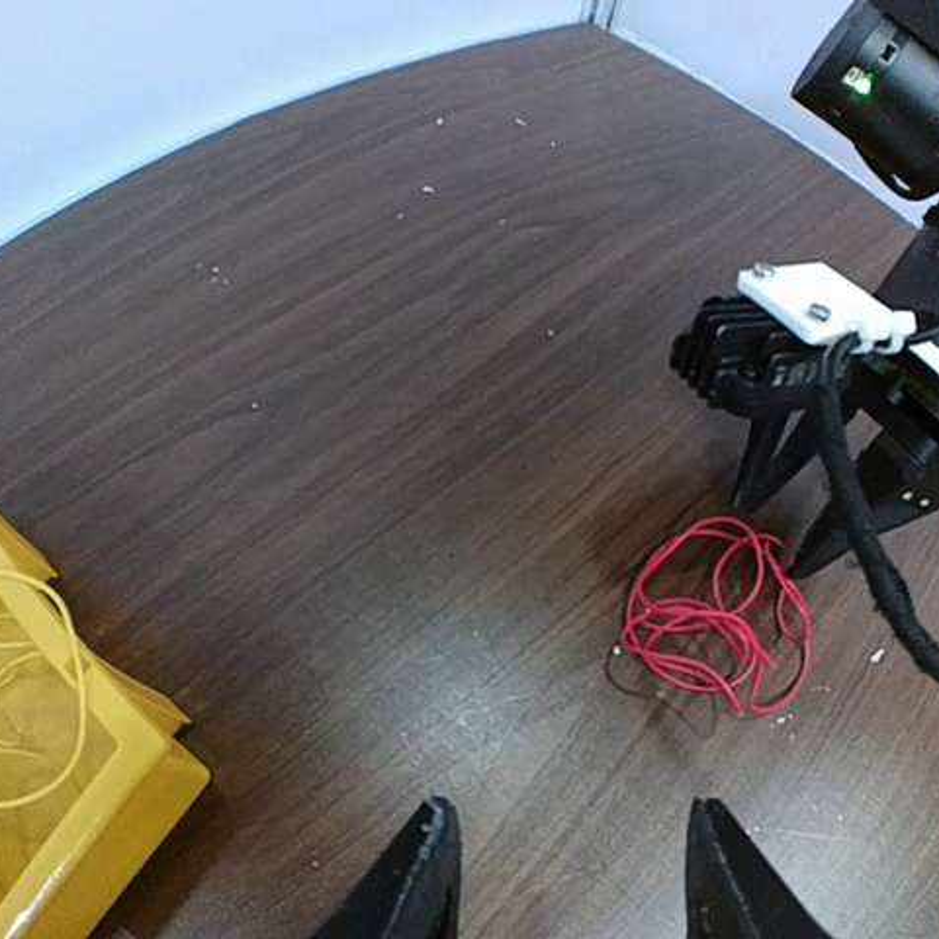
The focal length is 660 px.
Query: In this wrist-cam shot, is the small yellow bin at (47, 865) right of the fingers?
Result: No
